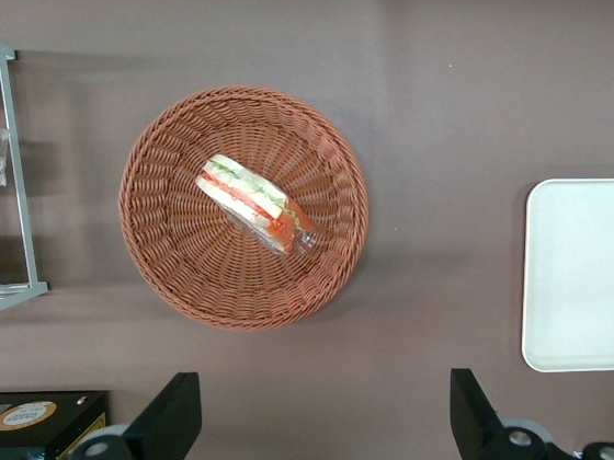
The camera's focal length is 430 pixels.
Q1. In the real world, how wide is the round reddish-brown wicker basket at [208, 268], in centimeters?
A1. Approximately 29.3 cm.

